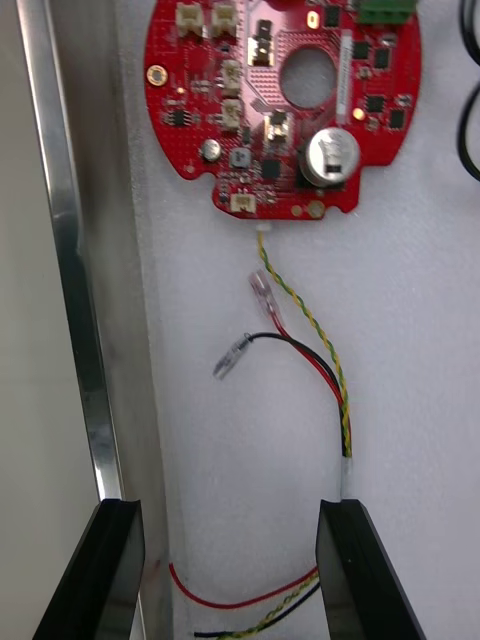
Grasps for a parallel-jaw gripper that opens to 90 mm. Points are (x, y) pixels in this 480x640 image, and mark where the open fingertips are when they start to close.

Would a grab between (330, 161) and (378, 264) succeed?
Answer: No

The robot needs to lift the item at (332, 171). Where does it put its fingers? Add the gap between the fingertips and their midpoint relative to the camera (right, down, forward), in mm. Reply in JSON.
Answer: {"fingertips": [[293, 107], [347, 214]], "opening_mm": 39, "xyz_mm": [30, -52, 129]}

